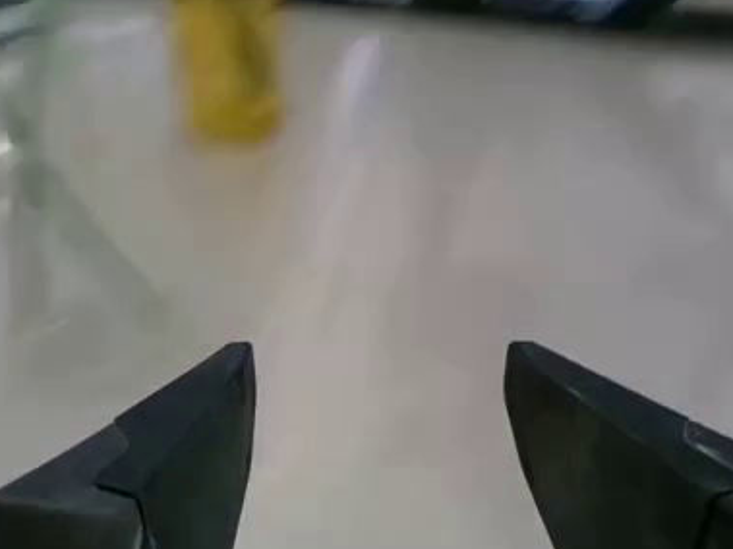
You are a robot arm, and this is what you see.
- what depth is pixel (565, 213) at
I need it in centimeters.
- 34.2 centimeters
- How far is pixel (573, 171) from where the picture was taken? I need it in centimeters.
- 37.3 centimeters
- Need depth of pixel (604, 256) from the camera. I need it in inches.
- 12.5 inches
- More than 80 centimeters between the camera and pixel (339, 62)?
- no
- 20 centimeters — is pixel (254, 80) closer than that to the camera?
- no
